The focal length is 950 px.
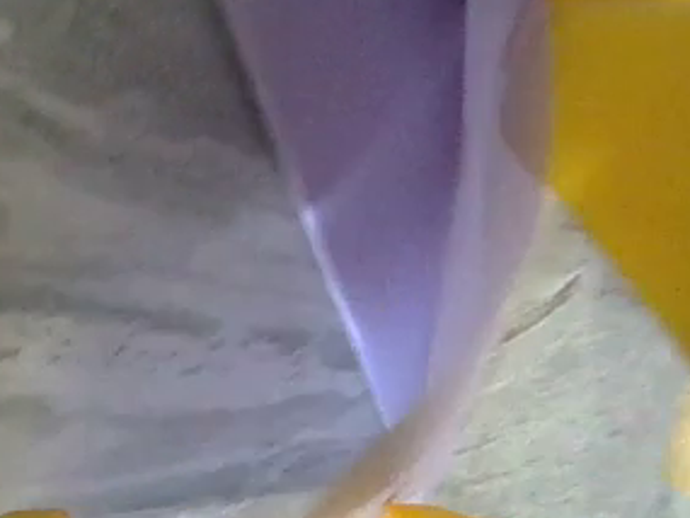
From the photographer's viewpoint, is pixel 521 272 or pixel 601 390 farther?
pixel 601 390

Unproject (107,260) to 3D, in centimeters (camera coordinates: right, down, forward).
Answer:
(-2.4, 0.0, 9.3)

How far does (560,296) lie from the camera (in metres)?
0.19

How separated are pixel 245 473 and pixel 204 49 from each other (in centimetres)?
6.6

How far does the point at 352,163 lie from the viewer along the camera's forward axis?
0.12 m

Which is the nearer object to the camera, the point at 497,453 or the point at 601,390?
the point at 497,453

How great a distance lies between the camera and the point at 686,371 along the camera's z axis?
285 mm

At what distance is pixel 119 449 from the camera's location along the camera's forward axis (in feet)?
0.36

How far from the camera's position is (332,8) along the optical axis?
99 mm

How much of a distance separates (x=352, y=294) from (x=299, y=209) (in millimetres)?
21

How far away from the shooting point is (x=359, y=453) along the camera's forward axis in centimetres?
15.6

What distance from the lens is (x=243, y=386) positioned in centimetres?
12.2

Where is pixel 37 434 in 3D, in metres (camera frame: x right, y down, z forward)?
(-0.032, 0.018, 0.097)

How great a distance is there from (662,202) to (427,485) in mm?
105

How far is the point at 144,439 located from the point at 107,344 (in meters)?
0.02

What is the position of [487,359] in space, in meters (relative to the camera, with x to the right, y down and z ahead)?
(0.025, 0.018, 0.176)

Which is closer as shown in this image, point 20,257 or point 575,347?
point 20,257

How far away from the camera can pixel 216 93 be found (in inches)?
3.69

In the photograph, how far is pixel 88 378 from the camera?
0.326ft

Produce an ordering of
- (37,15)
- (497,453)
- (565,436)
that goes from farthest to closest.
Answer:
1. (565,436)
2. (497,453)
3. (37,15)

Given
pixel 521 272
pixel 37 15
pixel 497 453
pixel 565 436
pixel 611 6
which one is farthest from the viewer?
pixel 565 436

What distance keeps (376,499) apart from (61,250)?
9.7 centimetres
